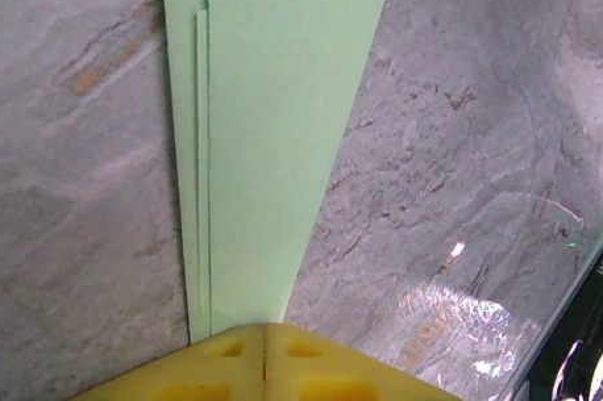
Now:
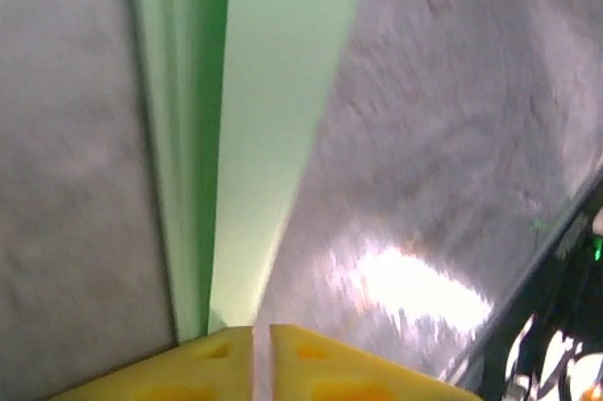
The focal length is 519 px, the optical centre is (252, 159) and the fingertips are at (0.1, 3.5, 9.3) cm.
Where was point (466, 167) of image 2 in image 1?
[500, 200]
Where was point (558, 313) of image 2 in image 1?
out of view
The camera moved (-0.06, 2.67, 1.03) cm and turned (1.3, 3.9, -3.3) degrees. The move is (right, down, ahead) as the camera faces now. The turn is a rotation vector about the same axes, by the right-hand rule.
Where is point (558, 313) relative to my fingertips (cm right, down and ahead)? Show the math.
Match in image 1: out of view, so can't triangulate
Depth by eye ≈ 27.8 cm
Right of the camera ≈ 16.6 cm
Down from the camera ≈ 8.4 cm
From the fingertips = (right, down, depth) - fingertips = (16.6, 8.4, 27.8) - (0.1, 3.5, 9.3) = (16.5, 4.9, 18.5) cm
If I closed now, would that point be between the fingertips? no
